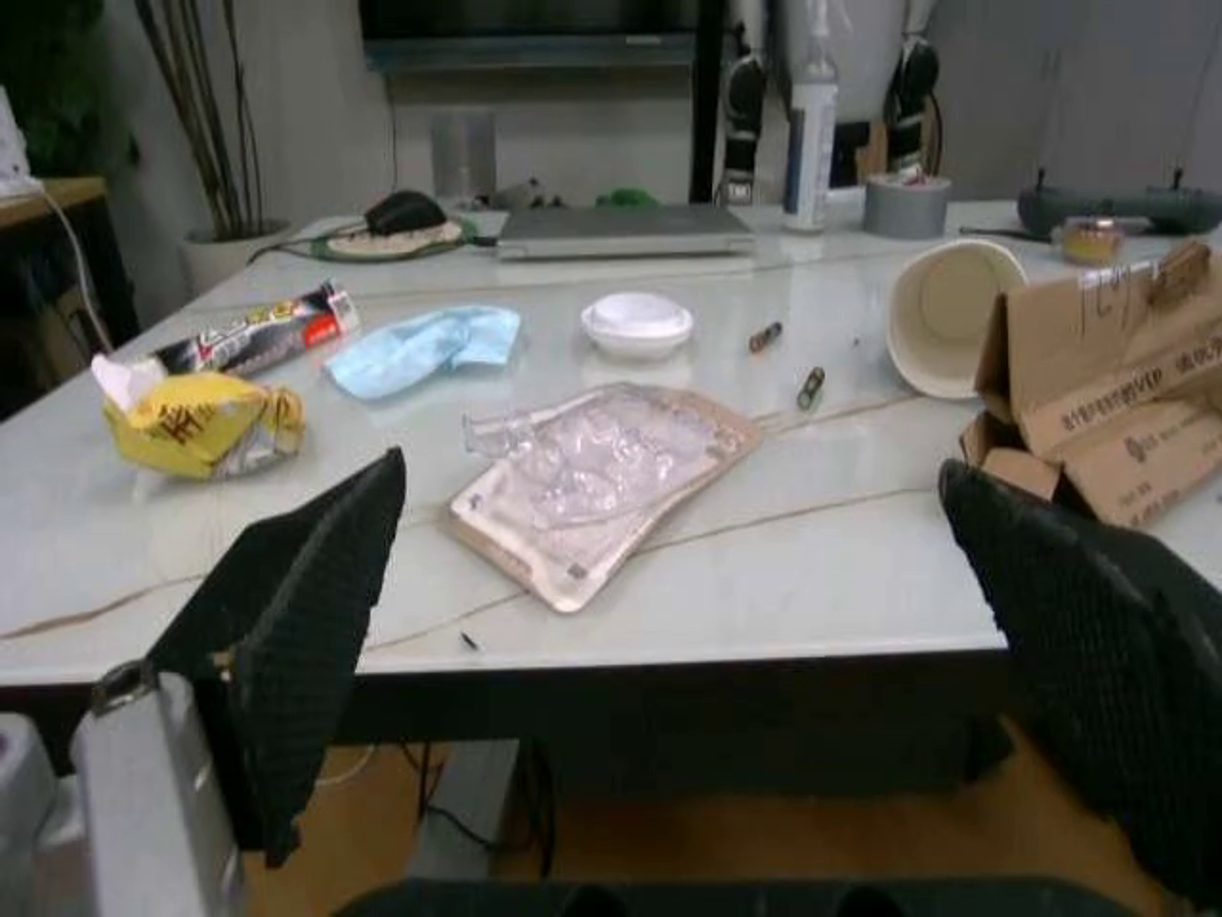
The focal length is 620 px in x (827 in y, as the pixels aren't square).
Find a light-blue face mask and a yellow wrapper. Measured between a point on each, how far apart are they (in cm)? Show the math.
Light-blue face mask: pixel (401, 354), depth ≈ 48.6 cm
Yellow wrapper: pixel (205, 425), depth ≈ 35.3 cm
Difference across the image ≈ 8.5 cm
Depth difference = 48.6 - 35.3 = 13.3 cm
Straight-line distance = √(difference across the image² + depth difference²) = √(8.5² + 13.3²) = 15.8 cm
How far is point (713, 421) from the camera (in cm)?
40.7
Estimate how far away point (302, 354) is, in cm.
51.4
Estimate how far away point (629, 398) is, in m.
0.435
